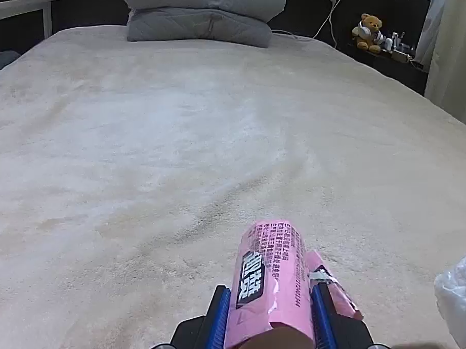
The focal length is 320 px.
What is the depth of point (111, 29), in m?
1.125
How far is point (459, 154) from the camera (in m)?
0.609
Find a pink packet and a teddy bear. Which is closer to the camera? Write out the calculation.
Pink packet: at (270, 334), depth ≈ 9.1 cm
Teddy bear: at (367, 34), depth ≈ 168.1 cm
Depths: 9.1 < 168.1
Closer to the camera: pink packet
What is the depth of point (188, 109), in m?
0.483
